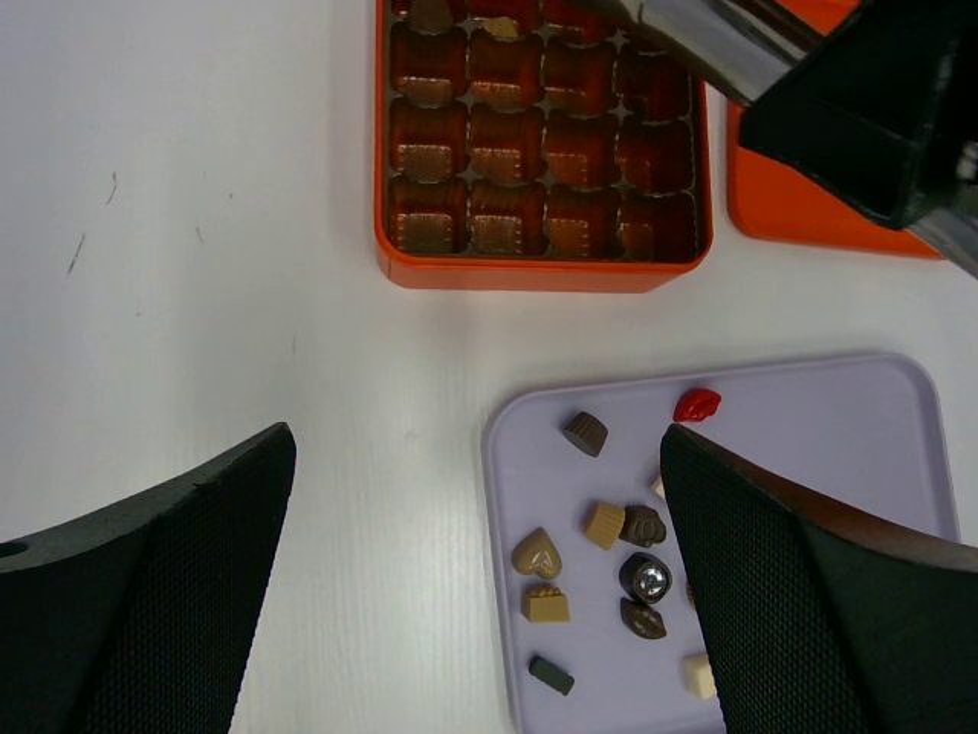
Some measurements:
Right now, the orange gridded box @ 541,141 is 0.27 meters from the gripper tips.
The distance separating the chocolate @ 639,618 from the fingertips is 0.26 meters.
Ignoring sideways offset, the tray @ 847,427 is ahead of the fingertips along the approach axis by 0.14 meters.
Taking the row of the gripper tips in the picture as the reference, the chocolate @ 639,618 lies below it.
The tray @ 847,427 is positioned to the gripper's right.
